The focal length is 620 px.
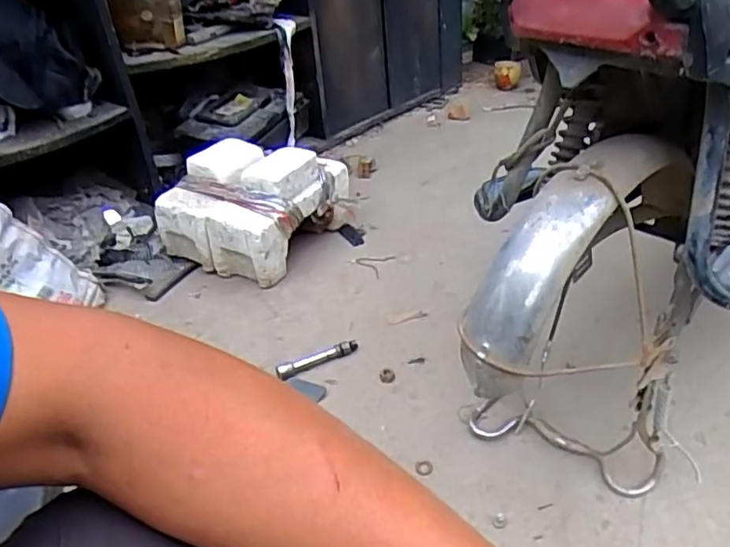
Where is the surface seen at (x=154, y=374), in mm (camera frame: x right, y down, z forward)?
(-81, 39, 241)

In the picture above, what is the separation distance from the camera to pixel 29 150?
44.05 inches

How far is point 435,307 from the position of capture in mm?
1072

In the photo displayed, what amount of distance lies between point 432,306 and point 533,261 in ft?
1.605

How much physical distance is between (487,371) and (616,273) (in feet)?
1.740

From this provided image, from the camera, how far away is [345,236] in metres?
1.311

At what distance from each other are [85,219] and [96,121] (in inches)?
8.16

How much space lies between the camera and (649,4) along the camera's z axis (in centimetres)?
41.2

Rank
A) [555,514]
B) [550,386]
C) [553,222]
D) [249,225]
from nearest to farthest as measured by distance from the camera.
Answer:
[553,222]
[555,514]
[550,386]
[249,225]

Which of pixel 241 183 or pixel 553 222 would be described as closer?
pixel 553 222

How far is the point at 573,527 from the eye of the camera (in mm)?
725

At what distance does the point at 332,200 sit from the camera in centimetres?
124.2

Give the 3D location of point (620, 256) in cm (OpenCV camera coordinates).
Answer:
(42.6, -2.8, 101.3)

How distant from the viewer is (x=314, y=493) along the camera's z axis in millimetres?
240

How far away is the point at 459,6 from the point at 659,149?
1.591 m

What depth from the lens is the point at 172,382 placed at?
0.241 m

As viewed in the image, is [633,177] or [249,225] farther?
[249,225]

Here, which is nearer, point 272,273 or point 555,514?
point 555,514

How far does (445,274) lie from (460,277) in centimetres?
4.0

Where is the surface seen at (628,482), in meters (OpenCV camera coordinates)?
(0.326, 0.258, 0.751)

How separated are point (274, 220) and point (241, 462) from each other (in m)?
0.900

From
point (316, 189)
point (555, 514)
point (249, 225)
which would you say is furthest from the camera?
point (316, 189)

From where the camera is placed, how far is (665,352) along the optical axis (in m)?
0.665
